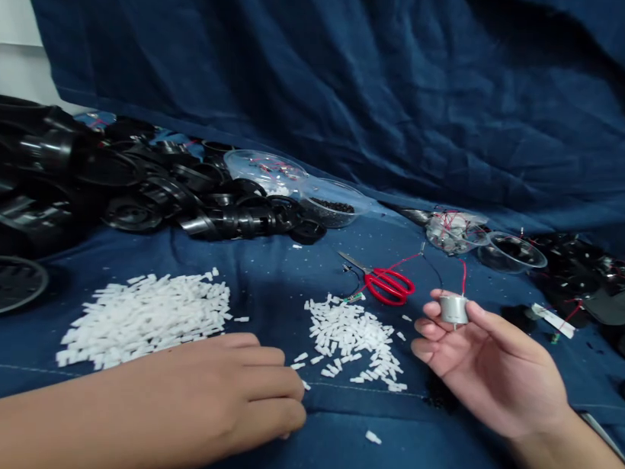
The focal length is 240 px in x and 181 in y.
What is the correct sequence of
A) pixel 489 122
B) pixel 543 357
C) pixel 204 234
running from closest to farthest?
pixel 543 357, pixel 204 234, pixel 489 122

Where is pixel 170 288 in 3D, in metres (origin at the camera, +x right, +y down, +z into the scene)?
(-0.137, 0.071, 0.256)

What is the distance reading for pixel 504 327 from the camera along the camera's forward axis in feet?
0.574

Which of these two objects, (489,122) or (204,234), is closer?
(204,234)

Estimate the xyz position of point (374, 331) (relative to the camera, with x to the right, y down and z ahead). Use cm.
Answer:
(7.4, 15.4, 27.2)

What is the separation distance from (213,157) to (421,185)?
1.294 feet

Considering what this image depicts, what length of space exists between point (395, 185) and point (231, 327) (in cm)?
44.7

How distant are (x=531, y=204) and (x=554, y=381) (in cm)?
55.4

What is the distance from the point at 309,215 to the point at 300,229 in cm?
5.4

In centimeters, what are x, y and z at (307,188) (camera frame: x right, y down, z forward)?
(-0.8, -13.1, 53.4)

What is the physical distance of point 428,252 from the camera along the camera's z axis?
49.0 cm

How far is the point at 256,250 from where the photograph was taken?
33.8 cm

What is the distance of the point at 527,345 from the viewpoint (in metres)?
0.163

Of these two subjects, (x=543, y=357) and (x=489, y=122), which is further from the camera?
(x=489, y=122)

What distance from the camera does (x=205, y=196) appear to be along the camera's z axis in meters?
0.344

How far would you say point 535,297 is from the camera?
1.398 ft

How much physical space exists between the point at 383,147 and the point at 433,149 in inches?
3.58

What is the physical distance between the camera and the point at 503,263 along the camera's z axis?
474 mm

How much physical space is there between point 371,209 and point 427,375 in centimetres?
42.7

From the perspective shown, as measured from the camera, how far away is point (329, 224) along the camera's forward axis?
1.386 ft

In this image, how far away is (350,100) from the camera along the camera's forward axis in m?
0.368

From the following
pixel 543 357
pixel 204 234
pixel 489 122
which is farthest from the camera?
pixel 489 122

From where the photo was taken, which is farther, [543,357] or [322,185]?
[322,185]
